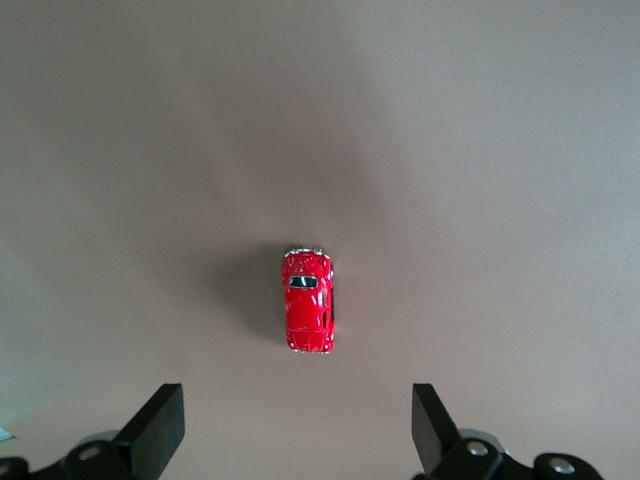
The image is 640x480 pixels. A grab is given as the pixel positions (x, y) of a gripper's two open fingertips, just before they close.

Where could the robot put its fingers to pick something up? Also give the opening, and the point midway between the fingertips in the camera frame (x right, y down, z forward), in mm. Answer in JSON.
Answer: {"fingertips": [[278, 300], [343, 302]], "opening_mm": 62, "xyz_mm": [-12, 54, 366]}

